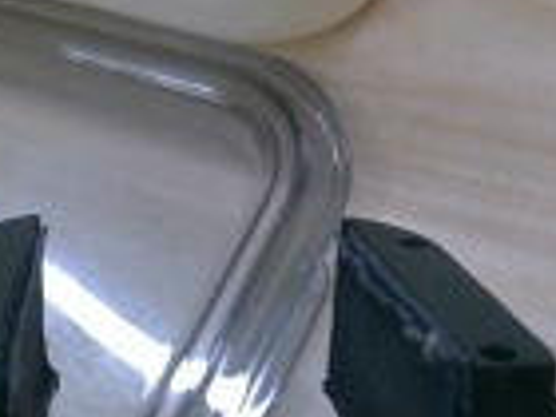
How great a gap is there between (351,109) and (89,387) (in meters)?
0.069

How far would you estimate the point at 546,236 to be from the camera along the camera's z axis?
0.481ft

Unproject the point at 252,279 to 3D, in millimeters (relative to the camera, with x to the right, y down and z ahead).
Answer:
(-5, 12, 147)

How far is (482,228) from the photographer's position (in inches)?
5.84

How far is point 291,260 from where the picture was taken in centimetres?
14.9

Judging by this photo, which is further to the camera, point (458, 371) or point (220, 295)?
point (220, 295)

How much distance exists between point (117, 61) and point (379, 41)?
51mm

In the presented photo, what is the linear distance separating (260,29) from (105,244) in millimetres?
50

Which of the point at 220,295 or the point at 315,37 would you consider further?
the point at 315,37

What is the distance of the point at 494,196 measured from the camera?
0.151 m

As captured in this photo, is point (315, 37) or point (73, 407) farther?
point (315, 37)

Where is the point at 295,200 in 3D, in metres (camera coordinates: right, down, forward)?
(0.002, -0.001, 0.154)

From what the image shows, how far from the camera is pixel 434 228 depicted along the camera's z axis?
5.87 inches

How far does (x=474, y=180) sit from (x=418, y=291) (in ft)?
0.227

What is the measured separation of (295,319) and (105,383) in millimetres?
33

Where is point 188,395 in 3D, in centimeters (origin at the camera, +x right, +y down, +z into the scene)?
(-1.5, 3.0, 13.8)

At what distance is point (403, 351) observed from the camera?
0.086 meters

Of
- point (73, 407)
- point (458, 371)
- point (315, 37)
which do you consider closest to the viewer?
point (458, 371)

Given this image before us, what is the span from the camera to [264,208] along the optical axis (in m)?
0.154

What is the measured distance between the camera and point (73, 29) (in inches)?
7.10

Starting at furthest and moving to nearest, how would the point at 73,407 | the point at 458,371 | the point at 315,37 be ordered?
the point at 315,37
the point at 73,407
the point at 458,371

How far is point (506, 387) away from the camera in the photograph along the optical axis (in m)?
0.077

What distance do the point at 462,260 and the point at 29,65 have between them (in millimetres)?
95
